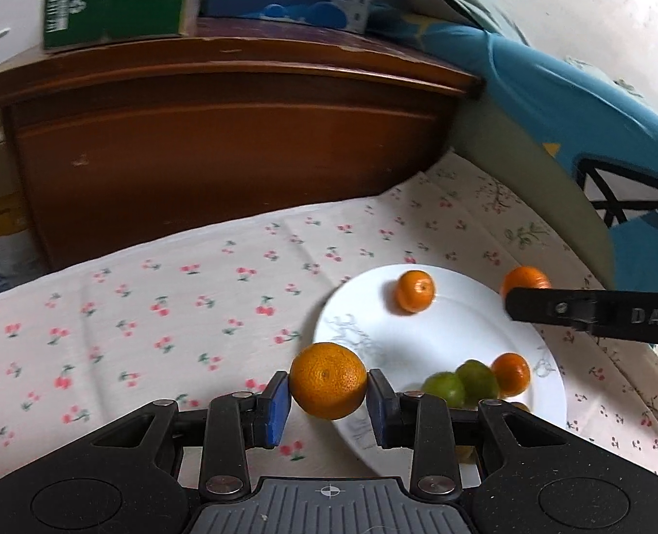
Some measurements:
Is point x=569, y=91 set back farther from the camera than point x=154, y=26? Answer yes or no. Yes
What depth does the camera see point x=428, y=91 at? ~34.6 cm
Quick one: depth of point x=599, y=57? ~81.6 cm
Tell me how far into the scene point x=580, y=153 sits, measured from the camera. ~26.0 cm
Is point x=90, y=410 at a shallower depth than point x=511, y=370? Answer yes or no. Yes
What distance is there between point x=580, y=153 and point x=90, y=410? ~42.7 cm
